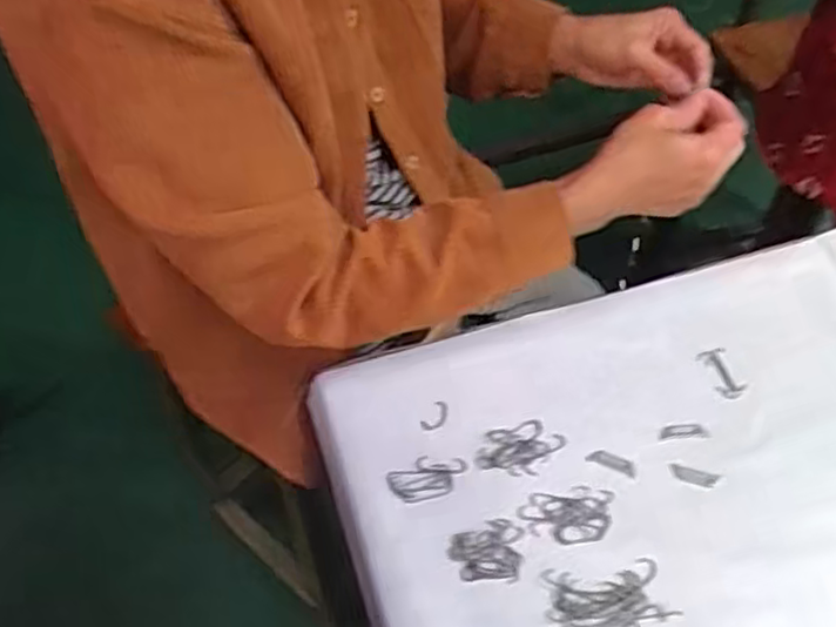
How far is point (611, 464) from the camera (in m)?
0.598
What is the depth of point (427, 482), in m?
0.584
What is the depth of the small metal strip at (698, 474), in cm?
59.5
